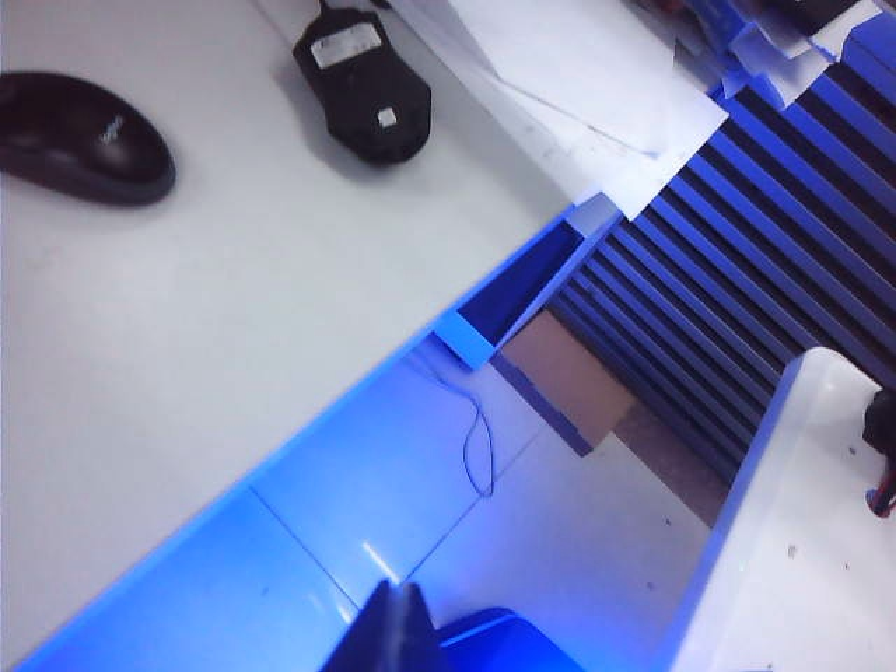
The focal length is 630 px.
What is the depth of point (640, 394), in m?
1.368
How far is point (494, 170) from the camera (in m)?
0.463
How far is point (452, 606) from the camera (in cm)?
104.5
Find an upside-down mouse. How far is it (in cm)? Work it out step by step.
Position in the image: (360, 88)
Edges: (323, 109), (399, 55)
Apparent size = √((399 - 323)² + (109 - 55)²) = 93 px
Actual size ≈ 6.2 cm
Depth = focal length · actual size / apparent size = 630 · 6.2 / 93 = 42.0 cm
